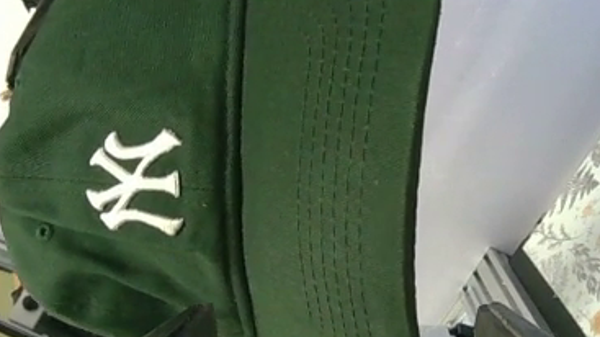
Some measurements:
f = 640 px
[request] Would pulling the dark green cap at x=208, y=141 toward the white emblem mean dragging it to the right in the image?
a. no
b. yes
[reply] a
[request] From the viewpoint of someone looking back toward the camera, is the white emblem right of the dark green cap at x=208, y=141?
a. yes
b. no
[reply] a
